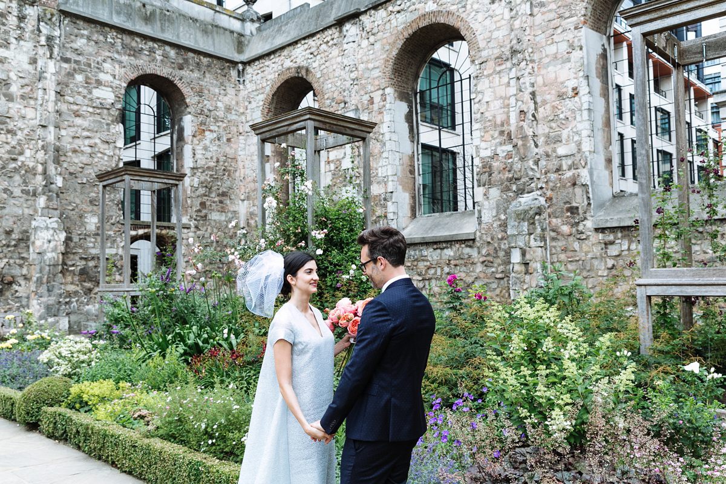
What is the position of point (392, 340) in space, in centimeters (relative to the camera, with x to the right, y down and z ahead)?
(11, 35, 207)

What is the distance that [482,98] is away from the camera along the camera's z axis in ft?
30.9

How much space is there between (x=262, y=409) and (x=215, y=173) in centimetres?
1116

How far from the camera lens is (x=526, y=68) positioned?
877 cm

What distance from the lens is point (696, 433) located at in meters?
3.14

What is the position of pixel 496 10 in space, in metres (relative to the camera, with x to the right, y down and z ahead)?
(2.10, -3.65, 9.23)

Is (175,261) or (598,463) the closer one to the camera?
(598,463)

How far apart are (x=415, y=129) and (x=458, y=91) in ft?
21.3

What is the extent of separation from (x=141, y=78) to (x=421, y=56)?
5896 mm

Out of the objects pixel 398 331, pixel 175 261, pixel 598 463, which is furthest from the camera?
pixel 175 261

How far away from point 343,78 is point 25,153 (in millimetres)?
6024

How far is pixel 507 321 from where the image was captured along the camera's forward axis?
4219 mm

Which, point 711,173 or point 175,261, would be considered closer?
point 711,173

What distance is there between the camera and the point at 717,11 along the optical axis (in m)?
4.71

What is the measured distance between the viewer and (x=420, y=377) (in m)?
2.18

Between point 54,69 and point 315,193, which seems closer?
point 315,193

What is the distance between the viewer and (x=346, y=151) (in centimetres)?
1144

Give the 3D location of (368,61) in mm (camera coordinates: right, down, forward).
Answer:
(109, -3426, 11109)

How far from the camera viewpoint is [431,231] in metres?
10.2

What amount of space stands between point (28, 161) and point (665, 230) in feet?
33.9

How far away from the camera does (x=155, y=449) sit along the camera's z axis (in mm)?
3846

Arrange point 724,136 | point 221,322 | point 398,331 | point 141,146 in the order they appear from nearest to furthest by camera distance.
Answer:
point 398,331, point 724,136, point 221,322, point 141,146

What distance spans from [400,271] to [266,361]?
78cm
